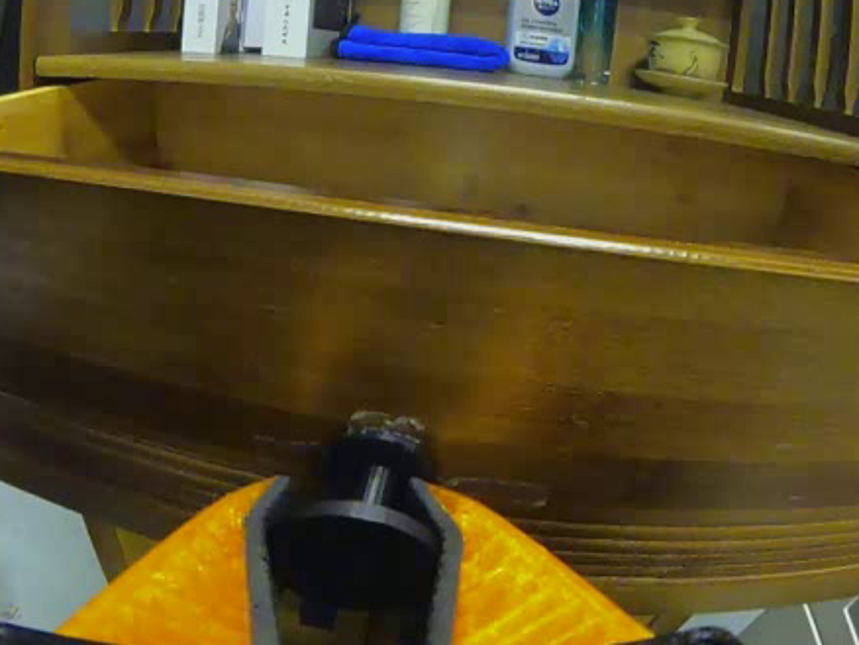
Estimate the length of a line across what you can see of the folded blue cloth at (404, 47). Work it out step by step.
Physical size ≈ 13.8 cm
Opposite edges: (336, 41), (508, 57)
Size in the image = √((508 - 336)² + (57 - 41)²) = 173 px
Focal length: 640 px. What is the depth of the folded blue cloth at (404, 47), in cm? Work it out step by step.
Depth = focal length × physical size / size in the image = 640 × 13.8 / 173 = 51.1 cm
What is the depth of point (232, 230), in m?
0.14
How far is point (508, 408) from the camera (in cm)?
14.7
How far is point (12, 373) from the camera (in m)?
0.17
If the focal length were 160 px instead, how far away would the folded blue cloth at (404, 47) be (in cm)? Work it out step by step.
Depth = focal length × physical size / size in the image = 160 × 13.8 / 173 = 12.8 cm
